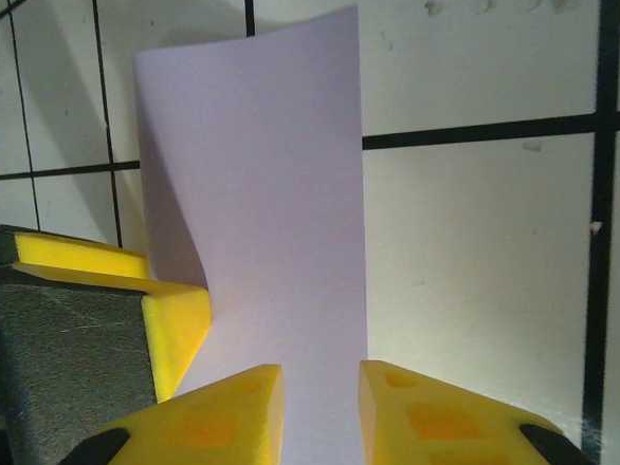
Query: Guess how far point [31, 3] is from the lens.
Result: About 23.3 cm.
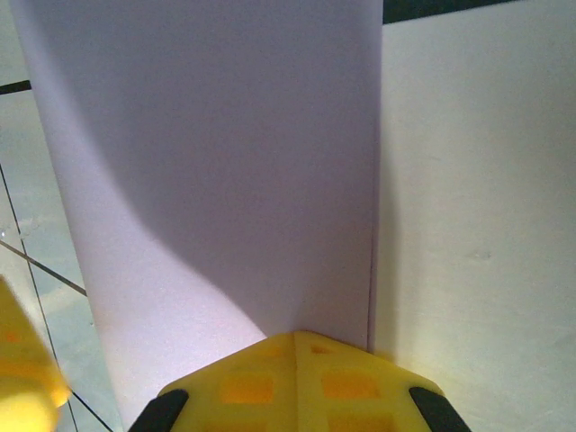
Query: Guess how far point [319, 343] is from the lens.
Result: About 8.1 cm.
